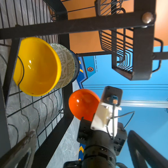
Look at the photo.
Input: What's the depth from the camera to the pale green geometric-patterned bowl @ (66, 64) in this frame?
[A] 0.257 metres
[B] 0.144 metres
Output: [A]
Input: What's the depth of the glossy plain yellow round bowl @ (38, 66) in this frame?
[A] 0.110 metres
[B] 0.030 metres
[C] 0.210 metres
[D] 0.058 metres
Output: [C]
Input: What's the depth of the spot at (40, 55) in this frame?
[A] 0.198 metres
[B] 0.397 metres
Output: [A]
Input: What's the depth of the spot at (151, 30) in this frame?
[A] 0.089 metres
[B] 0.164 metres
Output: [A]
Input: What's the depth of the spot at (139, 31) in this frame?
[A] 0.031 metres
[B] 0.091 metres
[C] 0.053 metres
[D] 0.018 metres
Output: [B]
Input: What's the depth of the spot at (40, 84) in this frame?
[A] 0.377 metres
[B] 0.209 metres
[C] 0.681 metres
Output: [B]
